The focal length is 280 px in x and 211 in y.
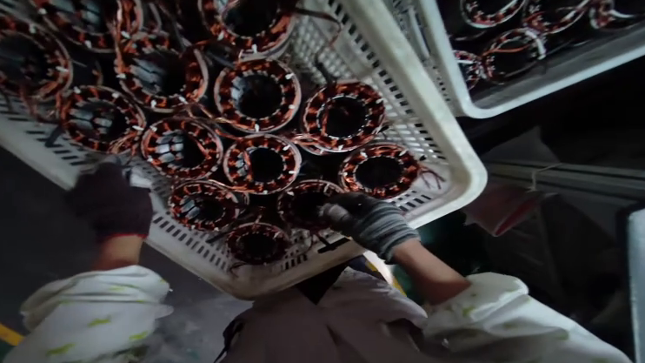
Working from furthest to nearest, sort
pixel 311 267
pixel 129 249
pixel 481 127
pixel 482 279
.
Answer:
pixel 481 127
pixel 311 267
pixel 482 279
pixel 129 249

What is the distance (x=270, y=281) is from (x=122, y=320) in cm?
24.4

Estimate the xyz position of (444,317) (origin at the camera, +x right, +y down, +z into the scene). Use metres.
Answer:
(0.123, 0.182, 0.273)

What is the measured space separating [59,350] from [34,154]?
0.310m

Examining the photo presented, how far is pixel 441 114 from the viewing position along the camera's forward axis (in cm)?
36.3

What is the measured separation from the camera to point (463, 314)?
0.835 ft

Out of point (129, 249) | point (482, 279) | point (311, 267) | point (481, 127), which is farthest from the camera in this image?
point (481, 127)

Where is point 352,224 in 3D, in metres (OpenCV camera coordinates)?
(0.036, 0.073, 0.349)

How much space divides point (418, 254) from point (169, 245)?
336mm

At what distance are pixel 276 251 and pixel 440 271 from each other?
0.263 meters

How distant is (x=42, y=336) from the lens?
0.485 ft

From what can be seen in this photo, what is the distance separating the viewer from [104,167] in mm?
320

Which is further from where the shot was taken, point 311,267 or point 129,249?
point 311,267

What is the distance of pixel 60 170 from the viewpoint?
0.314 m

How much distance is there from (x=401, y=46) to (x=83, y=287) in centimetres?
43.0

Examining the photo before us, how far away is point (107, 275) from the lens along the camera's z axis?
211 mm

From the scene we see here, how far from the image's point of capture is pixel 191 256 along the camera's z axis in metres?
0.378

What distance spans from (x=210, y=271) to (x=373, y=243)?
255 millimetres

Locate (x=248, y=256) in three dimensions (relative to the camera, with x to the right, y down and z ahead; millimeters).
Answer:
(-134, 179, 462)

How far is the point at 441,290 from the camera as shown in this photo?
0.295 meters

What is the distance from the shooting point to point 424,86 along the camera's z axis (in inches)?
13.77

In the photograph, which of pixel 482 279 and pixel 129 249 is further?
pixel 482 279
